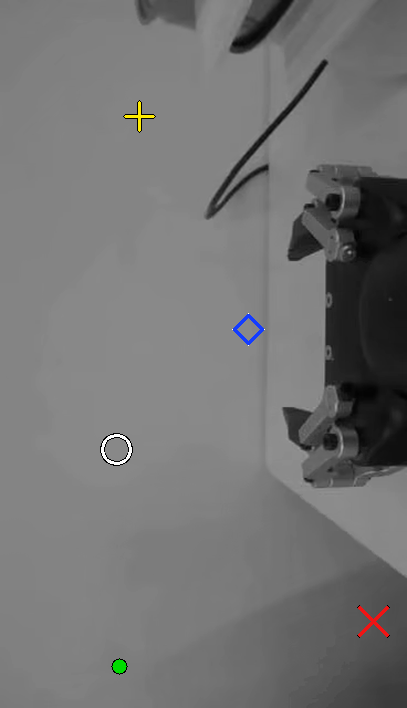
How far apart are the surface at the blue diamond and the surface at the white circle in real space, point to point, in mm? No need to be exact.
Just about 243 millimeters.
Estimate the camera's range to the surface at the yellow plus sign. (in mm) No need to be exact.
About 461 millimeters.
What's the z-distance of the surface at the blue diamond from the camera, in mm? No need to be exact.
Depth: 523 millimeters.
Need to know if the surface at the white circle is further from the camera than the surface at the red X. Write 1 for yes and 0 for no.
0
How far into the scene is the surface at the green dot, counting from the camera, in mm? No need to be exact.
Somewhere near 469 millimeters.
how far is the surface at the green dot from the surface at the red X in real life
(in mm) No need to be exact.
Just about 401 millimeters.
